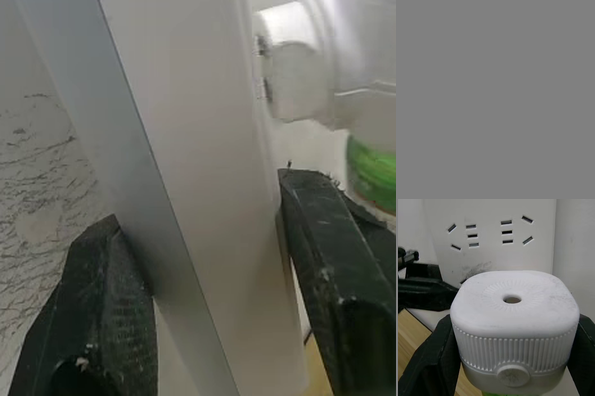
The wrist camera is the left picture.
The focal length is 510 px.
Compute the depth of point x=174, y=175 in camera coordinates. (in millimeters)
Maybe 78 millimeters.
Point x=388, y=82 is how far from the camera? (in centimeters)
Around 10.6 centimeters.
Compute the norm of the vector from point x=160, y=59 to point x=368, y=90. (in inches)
About 2.3 inches.
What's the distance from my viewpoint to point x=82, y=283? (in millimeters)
I'd estimate 77 millimeters.
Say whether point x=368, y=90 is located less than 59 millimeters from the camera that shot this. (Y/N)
N
